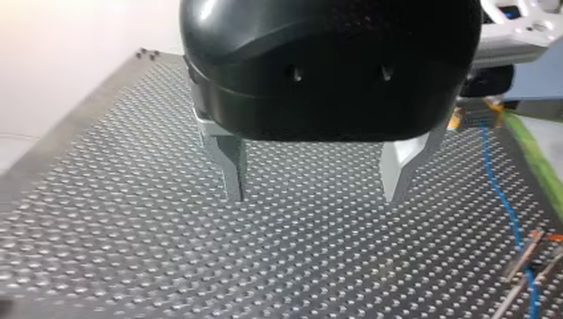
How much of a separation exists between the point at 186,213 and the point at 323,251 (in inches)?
7.16

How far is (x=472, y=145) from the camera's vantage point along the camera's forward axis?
75.9 centimetres

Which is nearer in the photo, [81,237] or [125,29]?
[81,237]

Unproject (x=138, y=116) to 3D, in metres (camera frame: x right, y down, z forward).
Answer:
(-0.254, -0.096, 0.696)

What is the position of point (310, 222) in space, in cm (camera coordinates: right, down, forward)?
(3.2, 6.7, 53.5)

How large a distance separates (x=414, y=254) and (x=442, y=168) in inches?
8.86

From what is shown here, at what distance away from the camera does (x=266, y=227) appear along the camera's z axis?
1.699ft

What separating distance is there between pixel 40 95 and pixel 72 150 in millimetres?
1043

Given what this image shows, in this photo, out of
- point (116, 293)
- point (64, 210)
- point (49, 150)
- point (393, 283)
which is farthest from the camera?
point (49, 150)

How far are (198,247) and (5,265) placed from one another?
199 mm

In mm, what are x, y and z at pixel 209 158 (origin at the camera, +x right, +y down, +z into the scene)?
(-119, -21, 625)

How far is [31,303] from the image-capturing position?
15.50 inches

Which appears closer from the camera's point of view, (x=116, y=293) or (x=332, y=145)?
(x=116, y=293)

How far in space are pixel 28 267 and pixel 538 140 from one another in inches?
34.67

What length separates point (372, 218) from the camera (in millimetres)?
556

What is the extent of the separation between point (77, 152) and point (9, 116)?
1.207 meters

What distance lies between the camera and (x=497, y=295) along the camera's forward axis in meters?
0.472

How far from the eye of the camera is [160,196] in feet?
1.776

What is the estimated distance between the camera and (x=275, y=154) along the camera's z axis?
656 mm

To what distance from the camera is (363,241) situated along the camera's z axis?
0.522 metres

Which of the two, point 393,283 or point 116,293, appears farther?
point 393,283

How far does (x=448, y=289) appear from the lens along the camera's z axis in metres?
0.471

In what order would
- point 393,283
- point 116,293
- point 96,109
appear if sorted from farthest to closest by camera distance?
point 96,109 > point 393,283 > point 116,293
